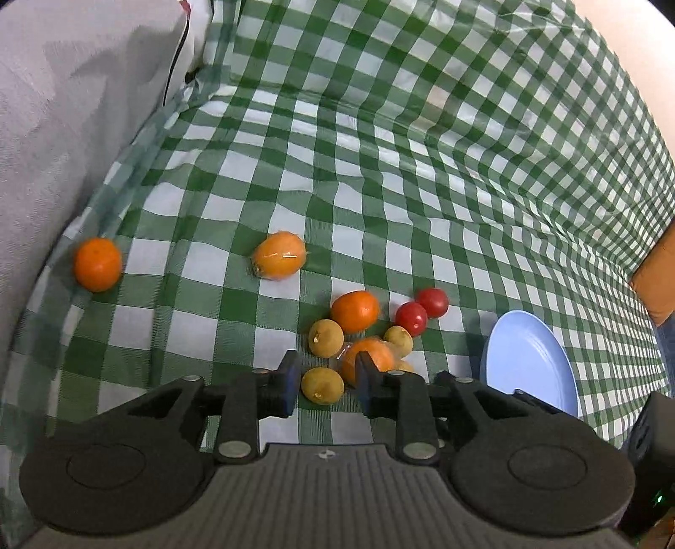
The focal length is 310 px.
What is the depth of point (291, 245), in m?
0.241
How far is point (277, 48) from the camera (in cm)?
34.4
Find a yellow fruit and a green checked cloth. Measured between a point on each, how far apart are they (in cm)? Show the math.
Yellow fruit: at (323, 385), depth ≈ 20.3 cm
Green checked cloth: at (380, 178), depth ≈ 38.0 cm
Gap across the image ≈ 21.2 cm
Depth gap = 38.0 - 20.3 = 17.7 cm
Straight-line distance = √(gap across the image² + depth gap²) = √(21.2² + 17.7²) = 27.6 cm
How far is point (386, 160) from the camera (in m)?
0.408
